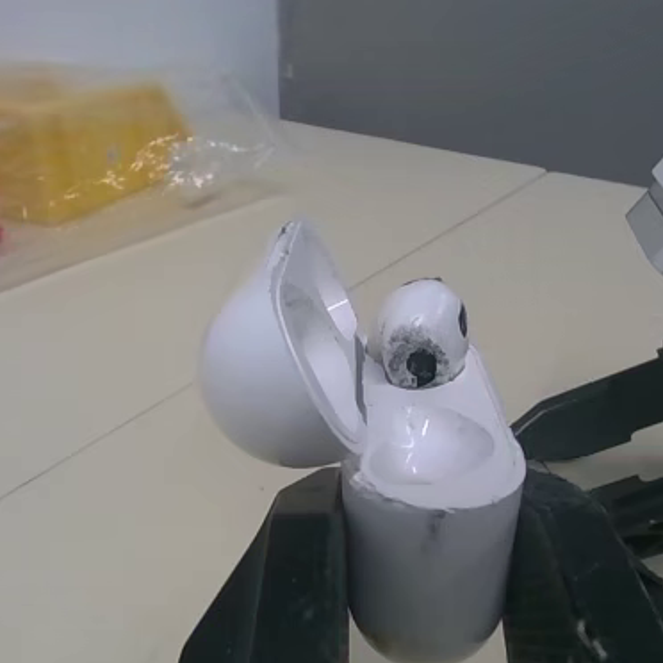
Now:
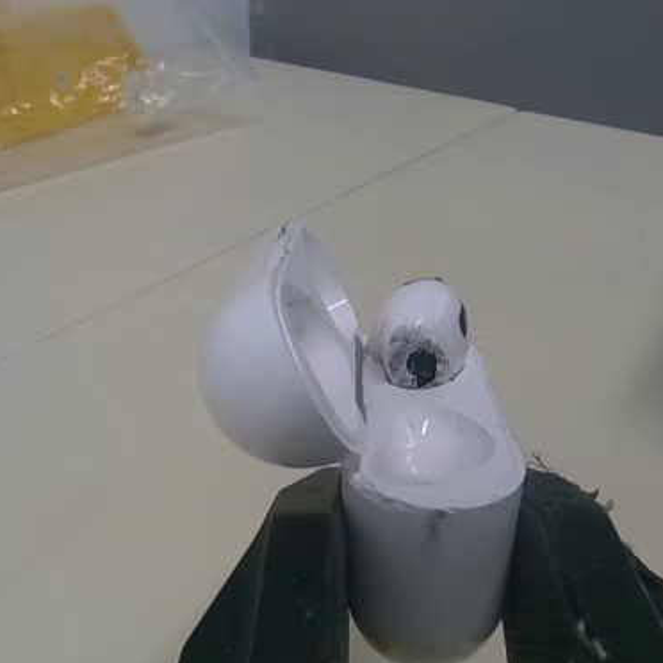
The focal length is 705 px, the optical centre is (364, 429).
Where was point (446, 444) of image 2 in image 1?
moved
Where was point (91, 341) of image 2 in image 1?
[171, 431]
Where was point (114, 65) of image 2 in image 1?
[166, 144]
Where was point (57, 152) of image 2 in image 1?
[112, 229]
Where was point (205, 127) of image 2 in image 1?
[250, 198]
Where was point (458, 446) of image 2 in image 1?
moved
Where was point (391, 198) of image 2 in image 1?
[440, 270]
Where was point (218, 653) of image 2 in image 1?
on the gripper
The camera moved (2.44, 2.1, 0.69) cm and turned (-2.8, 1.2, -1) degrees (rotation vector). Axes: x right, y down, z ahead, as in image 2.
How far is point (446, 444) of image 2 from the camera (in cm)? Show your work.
Same point in image 1: it moved, so can't triangulate
Estimated depth: about 7.7 cm
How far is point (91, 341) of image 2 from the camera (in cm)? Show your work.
Same point in image 1: (171, 431)
Lens distortion: small
With the camera's turn undone = (171, 431) rotated by (2.8, -1.2, 1) degrees = (155, 393)
Shift in x = 155 - 91 = 64 px
Pixels from centre = 155 - 364 = -209 px
Depth = (focal length * move right - pixels from centre * move ahead) / shift = (705 * 2.44 - (-209) * 0.69) / 64 = (1720.2 - (-144.21)) / 64 = 1864.41 / 64 = 29.1 cm
